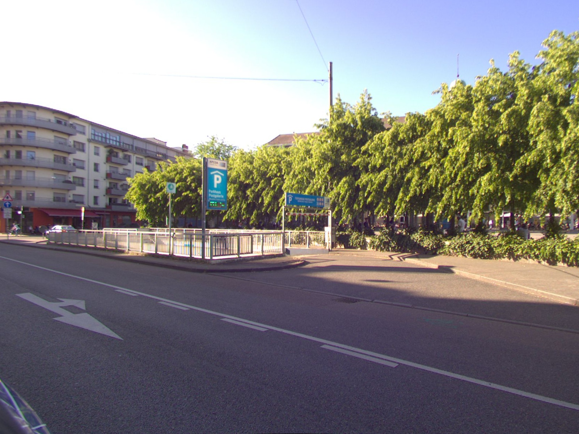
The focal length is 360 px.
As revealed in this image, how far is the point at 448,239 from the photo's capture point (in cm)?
1585

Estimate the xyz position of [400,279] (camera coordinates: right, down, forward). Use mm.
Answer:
(3178, 1732, 10231)

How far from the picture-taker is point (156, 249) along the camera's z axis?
16.0 metres

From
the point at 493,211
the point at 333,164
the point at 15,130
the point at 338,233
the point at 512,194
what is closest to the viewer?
the point at 512,194

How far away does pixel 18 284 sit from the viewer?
9087mm

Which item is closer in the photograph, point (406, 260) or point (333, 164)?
point (406, 260)

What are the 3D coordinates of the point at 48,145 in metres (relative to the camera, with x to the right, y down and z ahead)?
(-35.14, -10.08, 53.32)

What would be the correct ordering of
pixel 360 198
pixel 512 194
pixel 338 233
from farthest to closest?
pixel 338 233
pixel 360 198
pixel 512 194

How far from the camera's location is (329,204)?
19223 mm

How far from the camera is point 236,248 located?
562 inches

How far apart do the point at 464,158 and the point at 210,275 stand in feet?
33.5

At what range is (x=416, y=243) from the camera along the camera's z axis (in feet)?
54.6

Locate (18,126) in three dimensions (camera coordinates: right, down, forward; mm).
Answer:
(-37950, -12325, 51209)

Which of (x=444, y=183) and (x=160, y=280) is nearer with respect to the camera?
(x=160, y=280)

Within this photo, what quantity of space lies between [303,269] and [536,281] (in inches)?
265

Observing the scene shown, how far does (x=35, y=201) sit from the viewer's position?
53082 mm

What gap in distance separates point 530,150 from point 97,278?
14.4 metres

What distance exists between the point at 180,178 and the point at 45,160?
33.6 meters

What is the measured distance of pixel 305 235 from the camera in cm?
2444

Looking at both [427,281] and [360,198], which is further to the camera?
[360,198]

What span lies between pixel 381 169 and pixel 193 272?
10615 mm

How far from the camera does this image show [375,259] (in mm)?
16324

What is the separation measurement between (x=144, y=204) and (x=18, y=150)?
101ft
